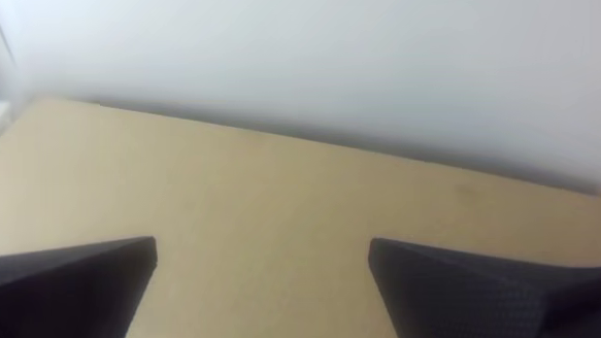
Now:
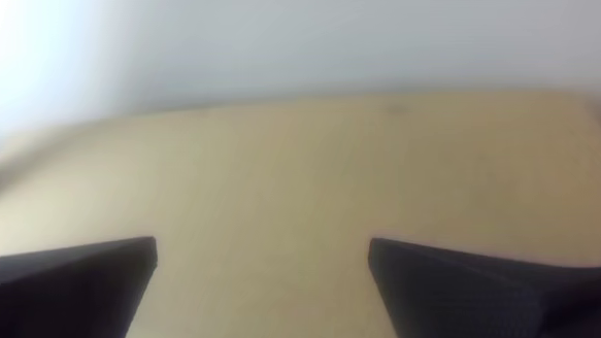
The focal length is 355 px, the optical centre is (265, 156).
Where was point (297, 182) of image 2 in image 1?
[360, 264]
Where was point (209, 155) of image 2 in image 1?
[268, 200]
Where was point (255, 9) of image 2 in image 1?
[338, 31]
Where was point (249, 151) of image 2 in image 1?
[313, 208]
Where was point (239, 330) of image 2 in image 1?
out of view
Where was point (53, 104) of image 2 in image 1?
[85, 69]
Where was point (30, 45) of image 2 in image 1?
[67, 4]
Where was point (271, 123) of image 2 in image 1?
[338, 174]
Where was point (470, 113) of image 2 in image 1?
[533, 213]
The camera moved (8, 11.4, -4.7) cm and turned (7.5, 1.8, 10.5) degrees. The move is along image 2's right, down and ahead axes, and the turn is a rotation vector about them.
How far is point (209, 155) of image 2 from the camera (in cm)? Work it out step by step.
In image 1: (268, 200)
Lens distortion: small
Without the rotation = (268, 200) rotated by (-7.5, -1.8, -10.5) degrees = (269, 248)
Parallax in y = 248 − 155 = 93 px
Pixels from centre = 248 − 156 = 92 px
Depth = (focal length × move down − pixels from centre × move ahead) / parallax = (355 × 11.4 − 92 × (-4.7)) / 93 = (4047 − (-432.4)) / 93 = 4479.4 / 93 = 48.2 cm
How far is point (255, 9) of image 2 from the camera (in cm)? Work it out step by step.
In image 1: (338, 31)
Lens distortion: too large to triangulate
Estimated depth ≈ 56.1 cm
